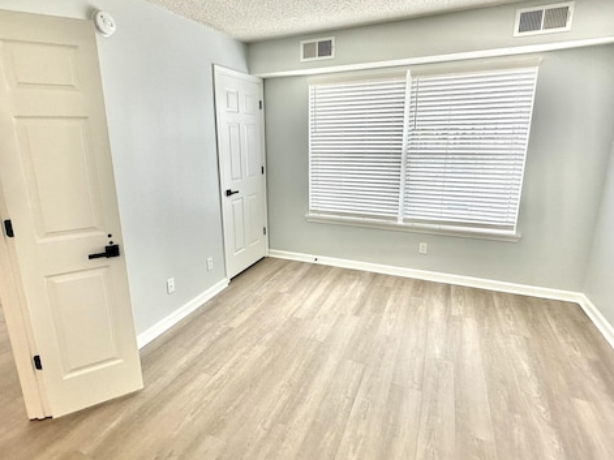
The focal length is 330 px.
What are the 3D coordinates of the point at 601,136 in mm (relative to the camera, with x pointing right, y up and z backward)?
(2435, 794, -2827)

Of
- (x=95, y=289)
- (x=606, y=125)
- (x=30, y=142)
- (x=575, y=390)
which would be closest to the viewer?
(x=30, y=142)

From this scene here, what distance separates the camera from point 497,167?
3.14 meters

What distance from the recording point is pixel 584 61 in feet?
8.97

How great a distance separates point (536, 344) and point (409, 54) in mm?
2586

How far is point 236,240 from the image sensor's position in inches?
141

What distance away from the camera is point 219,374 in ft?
7.27

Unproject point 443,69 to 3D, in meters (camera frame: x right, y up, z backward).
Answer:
(1.28, 1.52, -3.08)

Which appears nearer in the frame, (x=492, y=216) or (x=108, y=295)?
(x=108, y=295)

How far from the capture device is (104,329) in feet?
6.21

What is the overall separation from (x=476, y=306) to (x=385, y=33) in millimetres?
2648

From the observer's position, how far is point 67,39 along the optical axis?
4.91ft

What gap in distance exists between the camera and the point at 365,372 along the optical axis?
2296mm

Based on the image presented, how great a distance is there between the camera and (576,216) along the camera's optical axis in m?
3.04

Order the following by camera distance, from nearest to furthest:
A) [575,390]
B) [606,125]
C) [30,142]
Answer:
[30,142] → [575,390] → [606,125]

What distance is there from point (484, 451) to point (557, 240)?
221 cm

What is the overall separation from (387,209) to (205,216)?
197 cm

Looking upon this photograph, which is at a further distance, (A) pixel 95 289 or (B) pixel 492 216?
(B) pixel 492 216

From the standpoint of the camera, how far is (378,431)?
1.84 m

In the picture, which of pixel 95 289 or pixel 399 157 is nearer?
pixel 95 289

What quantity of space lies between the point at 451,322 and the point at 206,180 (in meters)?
2.50

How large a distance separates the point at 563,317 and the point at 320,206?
2.48 meters

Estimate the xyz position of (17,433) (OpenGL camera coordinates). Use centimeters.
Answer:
(-158, -110, -175)
